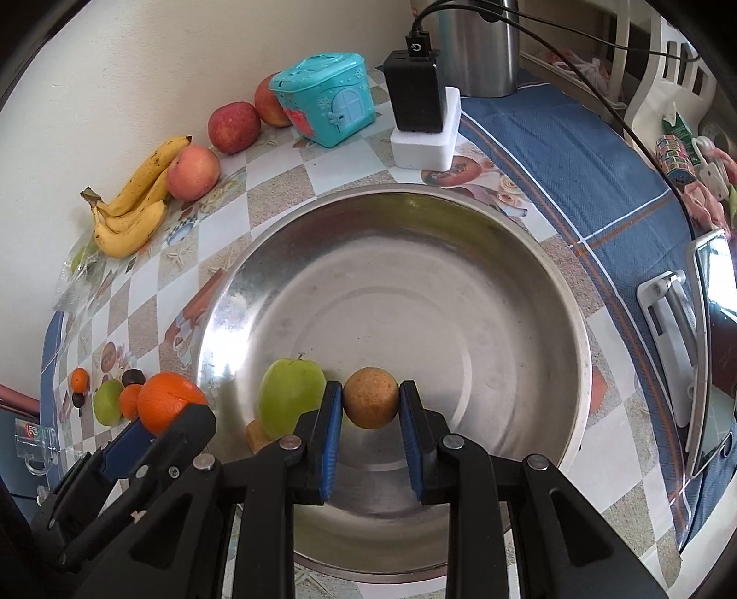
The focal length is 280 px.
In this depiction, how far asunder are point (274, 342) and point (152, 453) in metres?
0.120

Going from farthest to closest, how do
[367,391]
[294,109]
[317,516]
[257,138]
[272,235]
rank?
[257,138]
[294,109]
[272,235]
[317,516]
[367,391]

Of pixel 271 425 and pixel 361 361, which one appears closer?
pixel 271 425

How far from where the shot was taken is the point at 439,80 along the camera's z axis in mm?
141

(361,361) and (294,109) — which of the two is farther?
(294,109)

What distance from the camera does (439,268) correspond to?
17.7cm

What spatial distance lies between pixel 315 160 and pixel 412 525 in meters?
0.312

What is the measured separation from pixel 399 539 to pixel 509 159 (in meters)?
0.292

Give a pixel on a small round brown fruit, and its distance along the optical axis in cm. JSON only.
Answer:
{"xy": [371, 404], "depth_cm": 11.3}

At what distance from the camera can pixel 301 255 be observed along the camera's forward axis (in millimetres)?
195

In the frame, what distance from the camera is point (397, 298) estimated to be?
0.588 ft

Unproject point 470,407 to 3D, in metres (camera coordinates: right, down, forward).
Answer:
(0.058, 0.051, 0.146)

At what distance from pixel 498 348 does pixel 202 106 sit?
48.3 centimetres

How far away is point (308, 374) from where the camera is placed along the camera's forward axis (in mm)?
143

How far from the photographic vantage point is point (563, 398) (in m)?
0.113

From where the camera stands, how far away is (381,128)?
247mm

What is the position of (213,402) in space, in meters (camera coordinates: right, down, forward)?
(-0.102, 0.057, 0.162)

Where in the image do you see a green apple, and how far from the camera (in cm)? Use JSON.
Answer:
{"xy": [291, 397], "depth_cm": 13.7}

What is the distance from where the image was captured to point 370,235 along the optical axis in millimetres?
191
